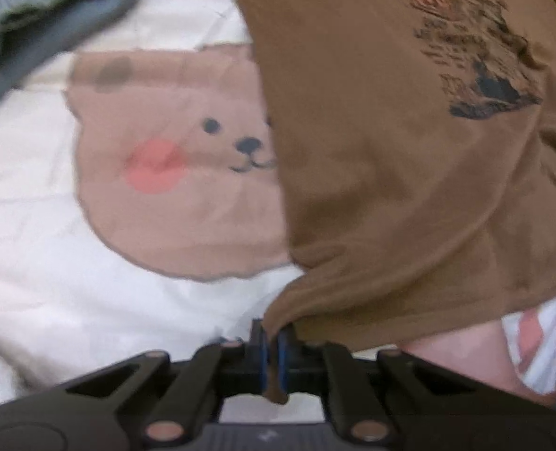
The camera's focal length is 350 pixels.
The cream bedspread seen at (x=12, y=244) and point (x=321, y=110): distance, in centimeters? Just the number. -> 18.6
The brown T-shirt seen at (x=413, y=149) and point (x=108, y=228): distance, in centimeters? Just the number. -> 18.1
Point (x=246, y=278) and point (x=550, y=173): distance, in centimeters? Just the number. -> 26.4
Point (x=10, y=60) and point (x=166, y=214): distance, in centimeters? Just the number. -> 13.5
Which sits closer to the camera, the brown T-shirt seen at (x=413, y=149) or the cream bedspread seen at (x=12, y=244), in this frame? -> cream bedspread
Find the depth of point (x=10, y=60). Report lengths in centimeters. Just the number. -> 14.0
